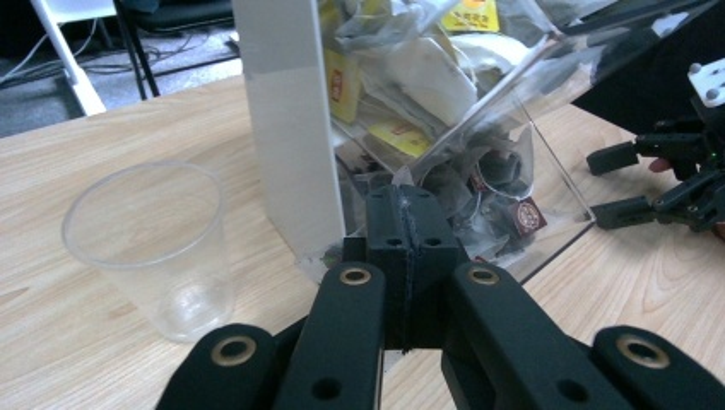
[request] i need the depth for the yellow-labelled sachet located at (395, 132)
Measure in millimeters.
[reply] 164mm
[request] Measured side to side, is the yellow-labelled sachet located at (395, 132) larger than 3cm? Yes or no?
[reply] no
